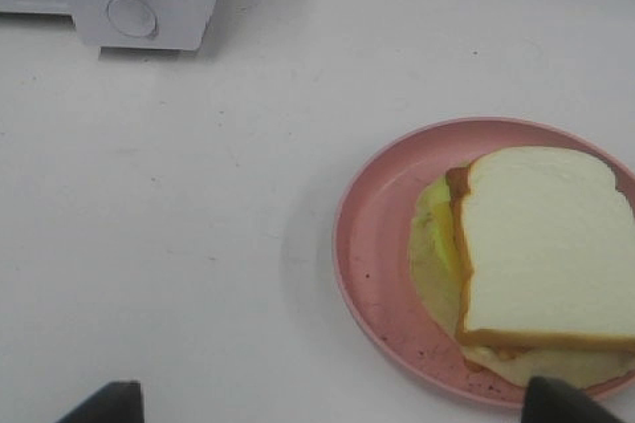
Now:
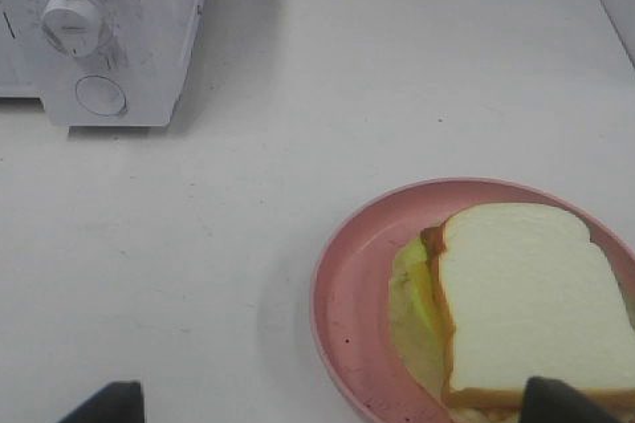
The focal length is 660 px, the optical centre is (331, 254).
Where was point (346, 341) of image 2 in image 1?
[367, 276]
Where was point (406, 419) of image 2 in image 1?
[420, 353]
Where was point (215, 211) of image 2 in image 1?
[243, 140]
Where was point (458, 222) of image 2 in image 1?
[484, 164]
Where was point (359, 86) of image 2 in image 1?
[393, 14]
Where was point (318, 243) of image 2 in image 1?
[344, 177]
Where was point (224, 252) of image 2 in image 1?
[251, 182]
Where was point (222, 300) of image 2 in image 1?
[248, 230]
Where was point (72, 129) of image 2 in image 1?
[103, 49]
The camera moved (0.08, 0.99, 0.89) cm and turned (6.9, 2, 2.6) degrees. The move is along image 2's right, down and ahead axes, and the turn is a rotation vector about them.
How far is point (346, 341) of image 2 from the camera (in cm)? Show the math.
In image 1: (367, 276)
Lens distortion: small
With the camera's turn undone = (367, 276) rotated by (-6.9, -2, -2.6) degrees = (347, 355)
Shift in y = 355 - 341 = 14 px
Pixels from centre = 355 - 254 = 101 px
Depth = (focal length * move down - pixels from centre * move ahead) / shift = (660 * 0.99 - 101 * 0.89) / 14 = (653.4 - 89.89) / 14 = 563.51 / 14 = 40.3 cm
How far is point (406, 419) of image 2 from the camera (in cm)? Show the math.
In image 1: (420, 353)
Lens distortion: small
With the camera's turn undone = (420, 353) rotated by (-6.9, -2, -2.6) degrees = (405, 432)
Shift in y = 432 - 419 = 13 px
Pixels from centre = 432 - 254 = 178 px
Depth = (focal length * move down - pixels from centre * move ahead) / shift = (660 * 0.99 - 178 * 0.89) / 13 = (653.4 - 158.42) / 13 = 494.98 / 13 = 38.1 cm
